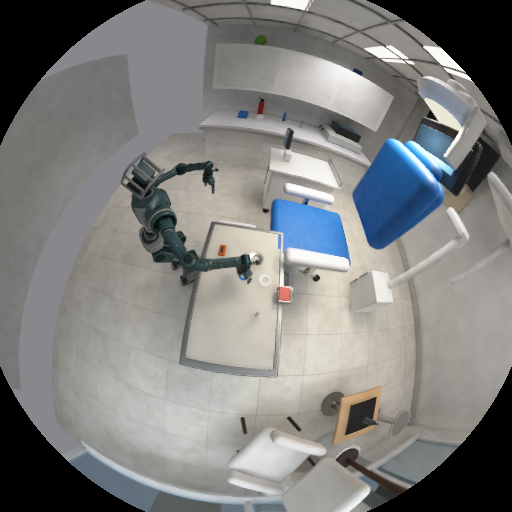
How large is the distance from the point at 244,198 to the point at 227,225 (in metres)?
1.494

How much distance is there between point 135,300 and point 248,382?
1608mm

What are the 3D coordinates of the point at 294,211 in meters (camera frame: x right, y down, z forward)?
(0.361, -0.417, 1.508)

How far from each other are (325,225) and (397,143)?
3.304 ft

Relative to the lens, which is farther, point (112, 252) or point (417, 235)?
point (417, 235)

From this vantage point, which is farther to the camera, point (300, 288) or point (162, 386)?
point (300, 288)

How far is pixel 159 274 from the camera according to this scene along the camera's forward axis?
1.838 m

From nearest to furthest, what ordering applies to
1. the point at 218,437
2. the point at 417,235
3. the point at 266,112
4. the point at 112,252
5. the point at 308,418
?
1. the point at 218,437
2. the point at 308,418
3. the point at 112,252
4. the point at 417,235
5. the point at 266,112

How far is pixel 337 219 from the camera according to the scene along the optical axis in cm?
156.3

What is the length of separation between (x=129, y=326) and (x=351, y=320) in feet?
9.214

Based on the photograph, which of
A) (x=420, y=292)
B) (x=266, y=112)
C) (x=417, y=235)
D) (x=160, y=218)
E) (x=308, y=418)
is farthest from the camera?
(x=266, y=112)

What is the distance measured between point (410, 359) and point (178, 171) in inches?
162.72

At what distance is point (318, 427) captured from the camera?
3.796ft

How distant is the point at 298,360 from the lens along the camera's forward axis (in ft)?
5.235

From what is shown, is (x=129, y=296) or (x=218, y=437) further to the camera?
(x=129, y=296)

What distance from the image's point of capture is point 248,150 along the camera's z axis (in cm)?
275.3

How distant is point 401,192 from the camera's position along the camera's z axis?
28.36 inches

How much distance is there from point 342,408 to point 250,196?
10.071 feet

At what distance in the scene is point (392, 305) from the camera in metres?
2.075

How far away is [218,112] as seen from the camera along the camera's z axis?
2.693 metres

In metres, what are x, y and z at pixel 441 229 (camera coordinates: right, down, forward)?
(3.300, -0.471, 1.632)

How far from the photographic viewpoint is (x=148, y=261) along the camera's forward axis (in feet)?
6.197

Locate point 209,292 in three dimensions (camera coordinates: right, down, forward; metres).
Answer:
(-0.303, 0.238, 1.048)
